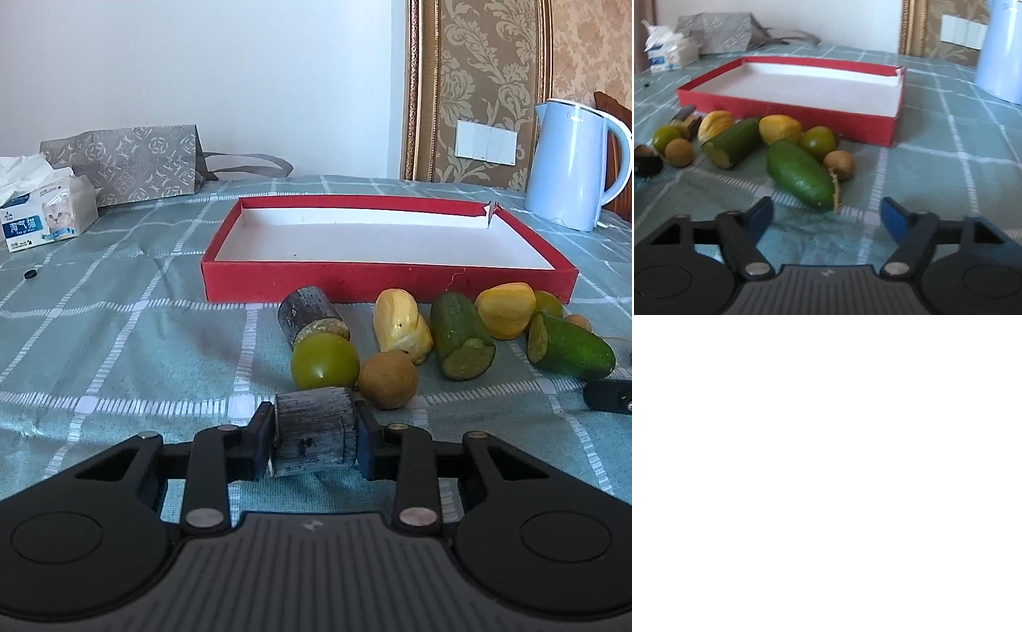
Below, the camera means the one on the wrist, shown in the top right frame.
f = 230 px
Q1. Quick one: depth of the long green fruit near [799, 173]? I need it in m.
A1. 0.171 m

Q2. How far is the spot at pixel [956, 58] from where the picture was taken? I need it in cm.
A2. 64.4 cm

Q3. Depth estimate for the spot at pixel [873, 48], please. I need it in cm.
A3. 78.6 cm

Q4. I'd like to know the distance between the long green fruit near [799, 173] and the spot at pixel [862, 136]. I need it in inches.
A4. 3.8 in

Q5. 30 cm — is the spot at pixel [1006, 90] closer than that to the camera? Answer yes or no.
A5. No

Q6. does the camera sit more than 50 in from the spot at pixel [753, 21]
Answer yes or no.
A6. No

